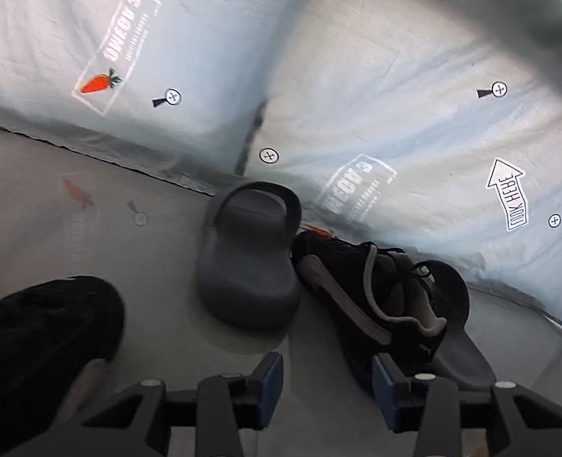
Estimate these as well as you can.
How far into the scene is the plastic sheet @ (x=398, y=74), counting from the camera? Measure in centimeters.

48.3 cm

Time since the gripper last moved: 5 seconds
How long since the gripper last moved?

5 seconds

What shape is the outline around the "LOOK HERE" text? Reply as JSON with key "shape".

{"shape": "arrow"}

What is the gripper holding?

nothing

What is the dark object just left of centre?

a dark grey slide sandal

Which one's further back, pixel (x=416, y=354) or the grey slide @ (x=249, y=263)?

the grey slide @ (x=249, y=263)

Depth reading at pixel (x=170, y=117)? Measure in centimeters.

55.9 cm

